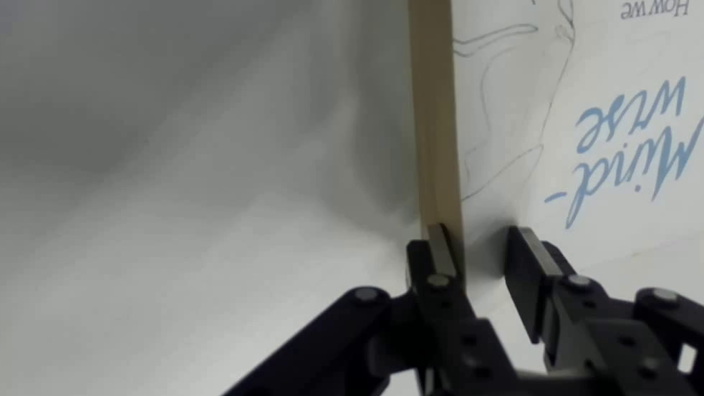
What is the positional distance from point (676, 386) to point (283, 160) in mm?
115

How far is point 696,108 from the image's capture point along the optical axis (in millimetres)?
169

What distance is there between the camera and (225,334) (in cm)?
17.2

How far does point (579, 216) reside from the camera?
17.2 centimetres

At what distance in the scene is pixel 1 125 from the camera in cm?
12.9

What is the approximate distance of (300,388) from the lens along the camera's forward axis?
0.090m

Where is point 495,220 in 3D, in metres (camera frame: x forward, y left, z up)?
(0.159, -0.048, -0.007)

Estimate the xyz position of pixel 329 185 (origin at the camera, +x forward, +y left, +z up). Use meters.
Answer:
(0.161, 0.007, 0.004)

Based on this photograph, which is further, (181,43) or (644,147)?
(644,147)

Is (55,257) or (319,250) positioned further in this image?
(319,250)

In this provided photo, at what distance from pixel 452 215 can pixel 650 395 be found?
0.087 metres

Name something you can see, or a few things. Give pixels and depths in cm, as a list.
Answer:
- white cover (619,157): 16.7 cm

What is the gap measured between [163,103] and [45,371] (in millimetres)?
92

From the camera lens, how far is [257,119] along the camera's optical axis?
14.7cm

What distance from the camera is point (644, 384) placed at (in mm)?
80

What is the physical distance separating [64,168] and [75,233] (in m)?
0.020

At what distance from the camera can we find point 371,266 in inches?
7.04
